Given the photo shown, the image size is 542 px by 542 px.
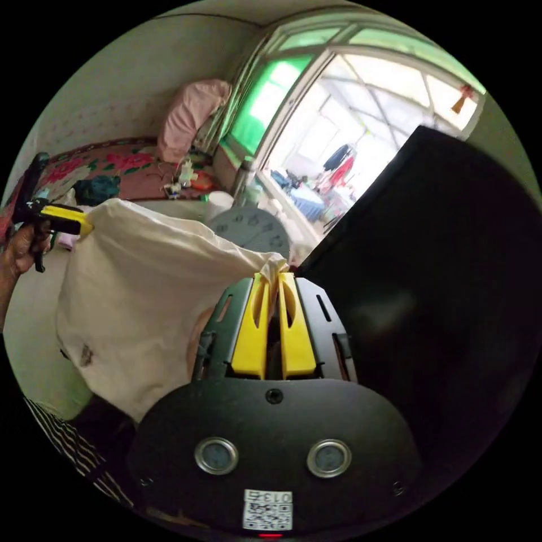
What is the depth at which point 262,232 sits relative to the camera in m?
0.473

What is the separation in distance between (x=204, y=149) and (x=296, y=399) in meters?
1.837

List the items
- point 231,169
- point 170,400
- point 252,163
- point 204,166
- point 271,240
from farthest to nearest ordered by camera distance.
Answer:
point 204,166
point 231,169
point 252,163
point 271,240
point 170,400

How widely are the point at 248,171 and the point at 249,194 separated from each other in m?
0.161

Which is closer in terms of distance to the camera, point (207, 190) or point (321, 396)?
point (321, 396)

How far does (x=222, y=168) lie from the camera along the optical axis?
42.66 inches

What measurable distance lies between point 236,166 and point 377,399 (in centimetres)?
116.8

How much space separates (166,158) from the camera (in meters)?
1.050

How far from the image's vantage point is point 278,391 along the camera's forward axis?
46 mm

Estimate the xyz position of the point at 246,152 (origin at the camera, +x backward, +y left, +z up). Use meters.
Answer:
(-0.965, 0.196, 0.923)

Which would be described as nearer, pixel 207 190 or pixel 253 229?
pixel 253 229

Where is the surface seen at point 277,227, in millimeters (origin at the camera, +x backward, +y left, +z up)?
(-459, -14, 143)

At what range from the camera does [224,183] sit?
1.040 m

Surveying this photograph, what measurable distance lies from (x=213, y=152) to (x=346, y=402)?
1844 millimetres

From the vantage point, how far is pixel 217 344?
0.067m

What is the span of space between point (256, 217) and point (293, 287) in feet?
1.424

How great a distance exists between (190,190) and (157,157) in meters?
0.814

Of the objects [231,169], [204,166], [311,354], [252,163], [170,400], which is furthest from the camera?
[204,166]

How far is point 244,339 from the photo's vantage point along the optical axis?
70 millimetres

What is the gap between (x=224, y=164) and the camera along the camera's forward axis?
106.7 centimetres

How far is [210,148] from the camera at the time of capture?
1191 mm

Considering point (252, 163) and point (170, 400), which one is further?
point (252, 163)

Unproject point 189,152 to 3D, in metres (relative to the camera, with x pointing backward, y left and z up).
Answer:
(-1.161, 0.820, 1.225)
